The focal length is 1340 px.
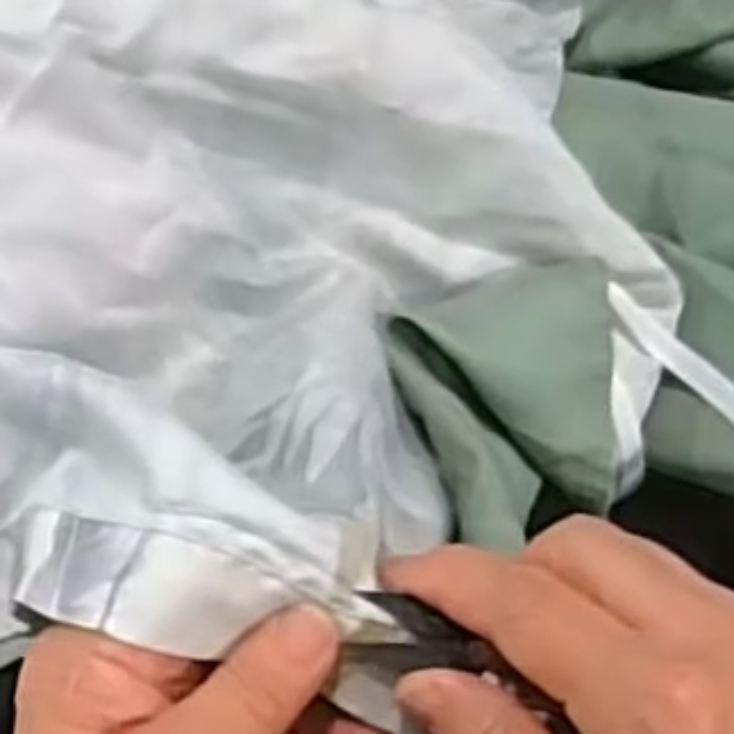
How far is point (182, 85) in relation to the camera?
405mm

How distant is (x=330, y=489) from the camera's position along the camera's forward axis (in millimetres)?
345

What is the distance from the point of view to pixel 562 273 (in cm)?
44.0

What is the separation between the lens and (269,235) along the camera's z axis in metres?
0.427

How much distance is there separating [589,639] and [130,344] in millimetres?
178

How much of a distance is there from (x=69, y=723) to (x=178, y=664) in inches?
1.21

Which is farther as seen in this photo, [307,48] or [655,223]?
[655,223]

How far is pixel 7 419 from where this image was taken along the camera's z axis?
0.365m

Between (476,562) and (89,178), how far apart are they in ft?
0.537

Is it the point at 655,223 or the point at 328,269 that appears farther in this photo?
the point at 655,223

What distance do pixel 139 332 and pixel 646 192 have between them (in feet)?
0.633

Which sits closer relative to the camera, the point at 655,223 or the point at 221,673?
the point at 221,673

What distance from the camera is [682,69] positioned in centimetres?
72.0

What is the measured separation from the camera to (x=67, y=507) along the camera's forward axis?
1.166 ft

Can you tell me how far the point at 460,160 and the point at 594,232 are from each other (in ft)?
0.187

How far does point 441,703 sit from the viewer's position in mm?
318

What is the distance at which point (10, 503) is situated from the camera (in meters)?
0.373

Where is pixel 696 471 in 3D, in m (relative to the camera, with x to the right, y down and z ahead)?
(0.112, 0.036, 0.453)

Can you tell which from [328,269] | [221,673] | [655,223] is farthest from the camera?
[655,223]

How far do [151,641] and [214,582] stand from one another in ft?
0.068

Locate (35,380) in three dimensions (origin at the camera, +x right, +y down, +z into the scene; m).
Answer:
(-0.088, 0.004, 0.355)

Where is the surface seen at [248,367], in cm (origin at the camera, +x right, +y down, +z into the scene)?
(-3.6, 0.0, 41.3)

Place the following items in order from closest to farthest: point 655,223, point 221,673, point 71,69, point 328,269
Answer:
point 221,673 < point 71,69 < point 328,269 < point 655,223
